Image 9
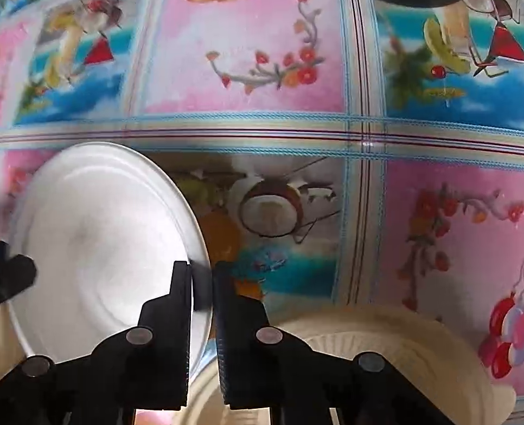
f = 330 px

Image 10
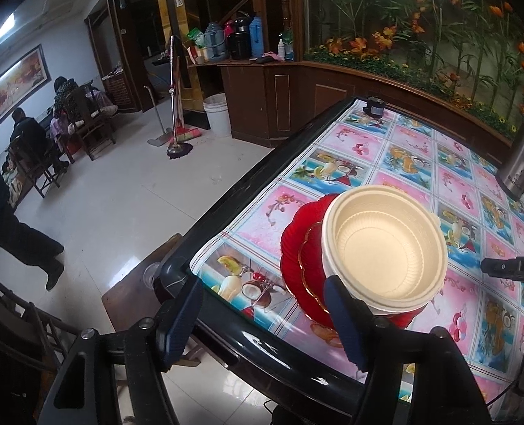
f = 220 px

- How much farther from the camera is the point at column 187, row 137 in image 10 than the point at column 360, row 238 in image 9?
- 74.3 inches.
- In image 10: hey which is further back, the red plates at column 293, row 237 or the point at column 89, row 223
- The point at column 89, row 223.
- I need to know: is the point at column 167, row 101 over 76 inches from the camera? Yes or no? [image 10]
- Yes.
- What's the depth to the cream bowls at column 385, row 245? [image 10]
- ~9.4 inches.
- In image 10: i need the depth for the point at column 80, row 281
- ~42.6 inches.
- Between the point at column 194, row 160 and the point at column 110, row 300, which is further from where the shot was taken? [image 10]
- The point at column 194, row 160.
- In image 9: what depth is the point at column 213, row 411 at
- ~5.1 inches.
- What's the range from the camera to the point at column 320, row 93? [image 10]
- ~53.0 inches.
